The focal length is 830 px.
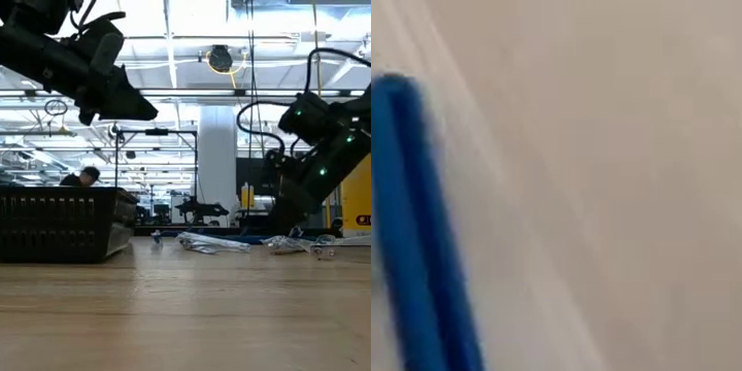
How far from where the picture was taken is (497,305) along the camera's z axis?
0.404ft

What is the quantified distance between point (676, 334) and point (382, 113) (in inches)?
2.20

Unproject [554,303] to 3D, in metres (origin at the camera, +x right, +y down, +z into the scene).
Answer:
(-0.001, 0.018, 0.125)

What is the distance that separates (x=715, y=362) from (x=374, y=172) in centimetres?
5.8

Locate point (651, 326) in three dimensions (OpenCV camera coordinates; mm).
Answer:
(14, 21, 125)

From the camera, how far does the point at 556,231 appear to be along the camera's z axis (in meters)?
0.131

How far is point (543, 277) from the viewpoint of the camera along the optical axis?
0.126 m

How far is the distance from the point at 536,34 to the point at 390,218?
0.160 ft

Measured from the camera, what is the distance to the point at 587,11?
0.155 metres

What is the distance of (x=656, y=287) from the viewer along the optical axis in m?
0.128

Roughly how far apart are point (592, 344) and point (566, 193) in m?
0.026

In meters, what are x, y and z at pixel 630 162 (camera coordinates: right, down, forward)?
(0.012, -0.003, 0.140)

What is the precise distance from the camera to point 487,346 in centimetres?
11.9

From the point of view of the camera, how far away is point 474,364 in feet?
0.368

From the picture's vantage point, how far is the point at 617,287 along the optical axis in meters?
0.127

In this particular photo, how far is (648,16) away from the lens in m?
0.157
